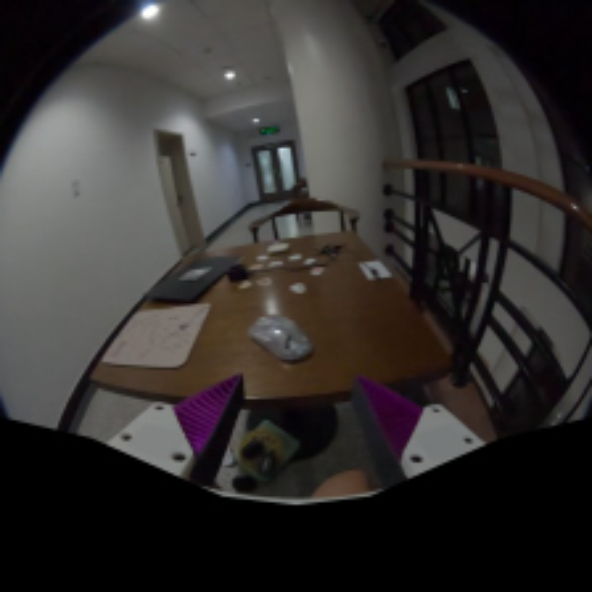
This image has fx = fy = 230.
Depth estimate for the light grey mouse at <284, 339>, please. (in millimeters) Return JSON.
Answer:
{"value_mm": 359}
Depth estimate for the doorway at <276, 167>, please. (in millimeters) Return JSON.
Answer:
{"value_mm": 6208}
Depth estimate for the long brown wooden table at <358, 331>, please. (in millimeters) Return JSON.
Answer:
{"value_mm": 388}
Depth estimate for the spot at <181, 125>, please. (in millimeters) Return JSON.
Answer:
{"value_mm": 2587}
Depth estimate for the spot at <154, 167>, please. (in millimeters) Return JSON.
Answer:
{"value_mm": 2170}
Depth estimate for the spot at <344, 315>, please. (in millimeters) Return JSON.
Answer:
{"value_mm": 433}
